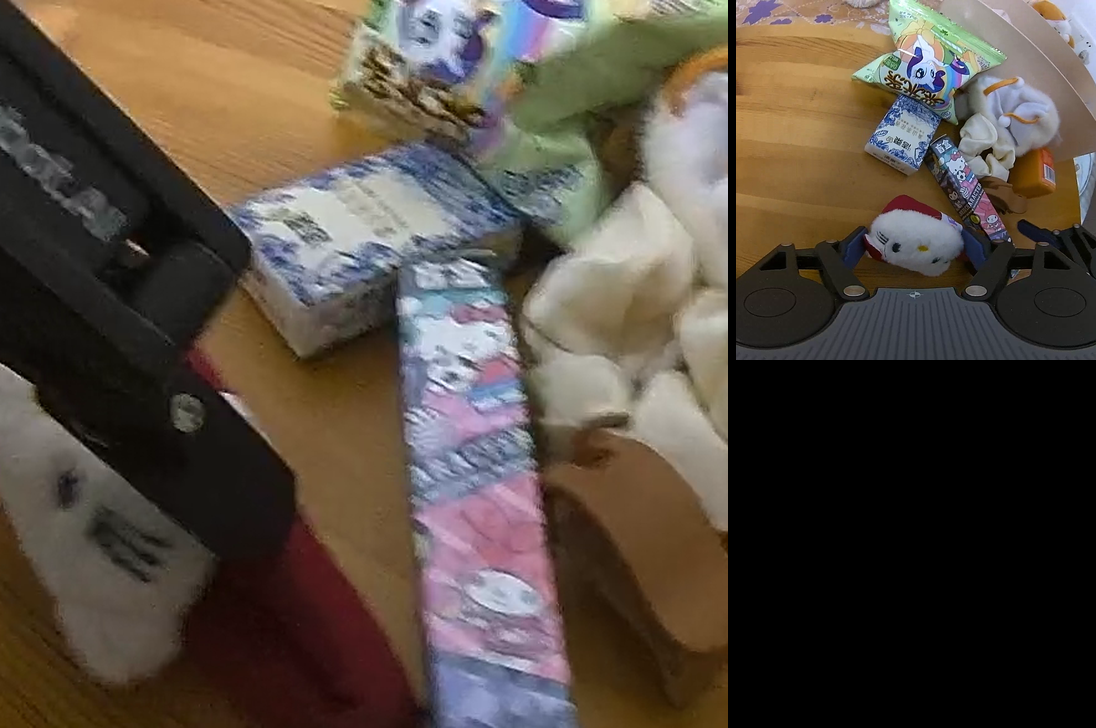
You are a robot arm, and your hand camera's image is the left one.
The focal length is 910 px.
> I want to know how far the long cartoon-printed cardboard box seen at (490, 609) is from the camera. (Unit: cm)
about 15.2 centimeters
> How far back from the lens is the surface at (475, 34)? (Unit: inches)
about 8.4 inches
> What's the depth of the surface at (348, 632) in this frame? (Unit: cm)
about 15.8 centimeters
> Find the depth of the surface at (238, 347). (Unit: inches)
about 9.1 inches
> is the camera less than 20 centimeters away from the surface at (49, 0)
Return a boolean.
false
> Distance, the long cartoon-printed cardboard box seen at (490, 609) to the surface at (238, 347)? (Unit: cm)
about 10.6 centimeters
